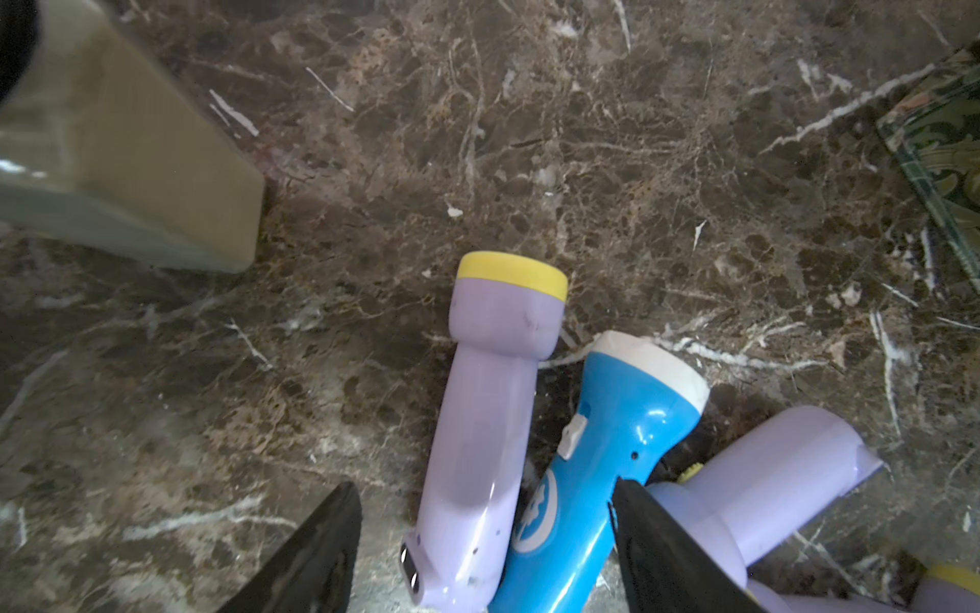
Q1. Camera view: the blue flashlight left or right of the gripper?
A1. I'm going with right.

Q2. If the gripper moves 6.5cm in the direction it points, is it still short of the blue flashlight, or not?
A2. No.

Q3. My hand camera: how far up or down to the blue flashlight from my aim?
A3. Go 0.2cm up.

